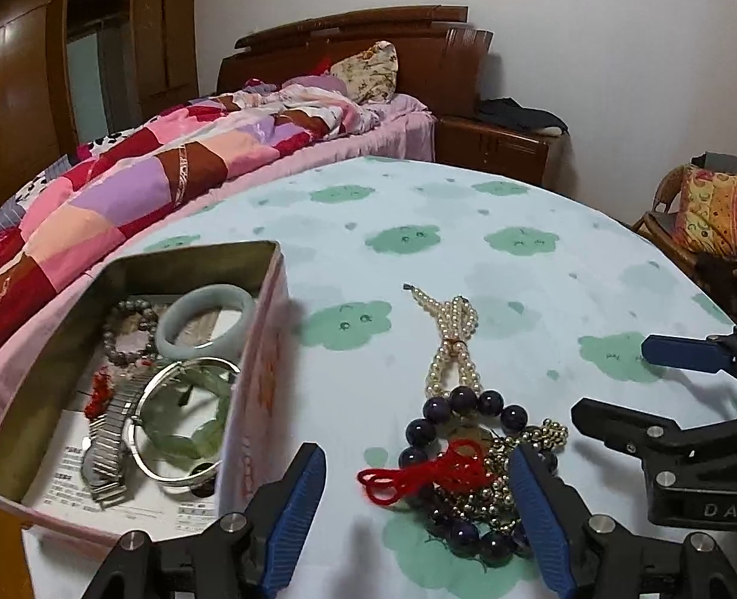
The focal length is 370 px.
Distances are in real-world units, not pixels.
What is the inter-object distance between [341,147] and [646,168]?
4.761ft

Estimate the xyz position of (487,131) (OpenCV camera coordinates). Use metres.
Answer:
(0.491, -0.755, 1.436)

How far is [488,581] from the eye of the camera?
0.353 ft

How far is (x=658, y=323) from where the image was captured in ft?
0.716

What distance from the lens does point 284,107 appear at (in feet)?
4.314

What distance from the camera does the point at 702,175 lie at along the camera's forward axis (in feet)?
2.562

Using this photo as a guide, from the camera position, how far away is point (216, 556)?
0.196 ft

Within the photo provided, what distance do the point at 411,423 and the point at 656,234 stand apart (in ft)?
3.458

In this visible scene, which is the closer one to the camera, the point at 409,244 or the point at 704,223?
the point at 409,244

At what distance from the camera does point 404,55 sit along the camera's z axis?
62.03 inches

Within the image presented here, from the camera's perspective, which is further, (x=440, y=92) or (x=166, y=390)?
(x=440, y=92)

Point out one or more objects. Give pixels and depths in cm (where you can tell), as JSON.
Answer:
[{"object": "pearl necklace", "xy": [456, 338]}, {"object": "pink tin box", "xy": [255, 398], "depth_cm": 15.6}, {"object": "patchwork quilt", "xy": [144, 184], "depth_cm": 76.6}, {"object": "table", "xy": [472, 229], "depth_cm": 33.2}, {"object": "metal watch", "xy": [111, 452], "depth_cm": 13.3}, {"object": "dark purple bead bracelet", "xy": [463, 403]}]

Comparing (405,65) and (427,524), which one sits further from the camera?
(405,65)

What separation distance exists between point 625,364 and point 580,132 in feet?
5.911

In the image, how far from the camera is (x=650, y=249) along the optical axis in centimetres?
30.1

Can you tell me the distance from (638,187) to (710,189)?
0.783 metres

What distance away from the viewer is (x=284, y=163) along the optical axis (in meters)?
1.068

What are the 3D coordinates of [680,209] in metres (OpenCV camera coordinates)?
(0.971, -0.342, 0.843)
